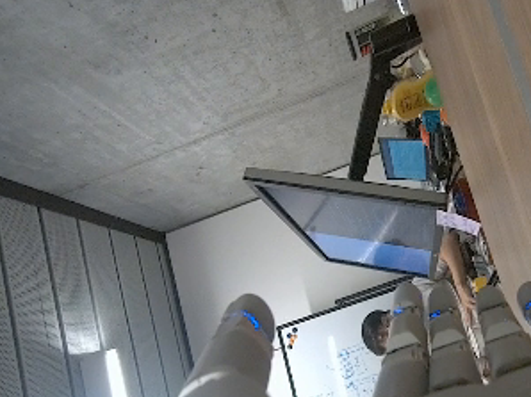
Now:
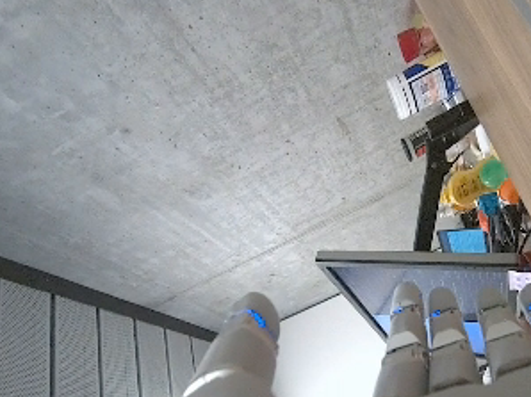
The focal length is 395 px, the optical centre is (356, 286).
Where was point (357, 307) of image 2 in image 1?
[291, 226]
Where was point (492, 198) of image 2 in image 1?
[434, 115]
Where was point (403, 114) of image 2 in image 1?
[349, 7]
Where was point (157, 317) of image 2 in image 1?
[67, 206]
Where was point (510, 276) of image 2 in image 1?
[438, 214]
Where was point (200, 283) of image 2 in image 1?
[116, 172]
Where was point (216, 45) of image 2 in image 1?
out of view
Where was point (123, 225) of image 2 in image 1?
[11, 97]
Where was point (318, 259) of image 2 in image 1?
[247, 177]
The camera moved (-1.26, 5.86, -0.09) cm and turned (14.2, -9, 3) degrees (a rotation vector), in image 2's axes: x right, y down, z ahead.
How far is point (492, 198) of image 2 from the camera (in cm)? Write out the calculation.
Match in image 1: (434, 115)
Lens distortion: small, but non-square pixels can throw off triangulation
Estimated depth ≈ 125.4 cm
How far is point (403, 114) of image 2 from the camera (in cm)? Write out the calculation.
Match in image 1: (349, 7)
Lens distortion: small, but non-square pixels can throw off triangulation
Estimated depth ≈ 110.3 cm
